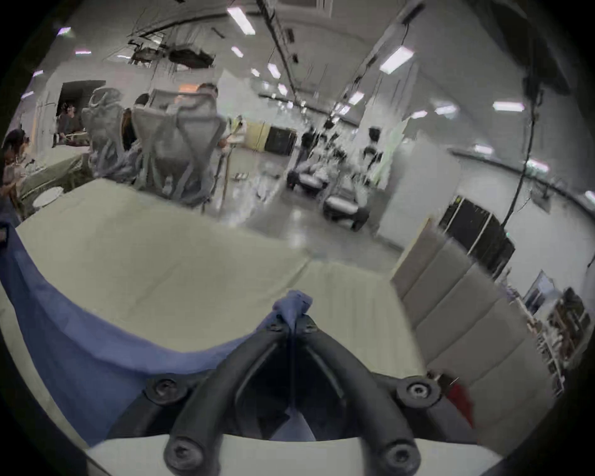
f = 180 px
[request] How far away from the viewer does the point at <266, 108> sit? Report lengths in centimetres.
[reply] The point at <266, 108> has a depth from the camera of 571.8 cm.
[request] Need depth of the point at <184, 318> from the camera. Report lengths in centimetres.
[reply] The camera is separated from the point at <184, 318> by 35.2 cm.
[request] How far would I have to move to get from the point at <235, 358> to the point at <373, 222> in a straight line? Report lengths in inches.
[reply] The straight-line distance between the point at <235, 358> and the point at <373, 222> is 122.6 in.
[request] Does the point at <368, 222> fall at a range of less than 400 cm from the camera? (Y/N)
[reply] Y
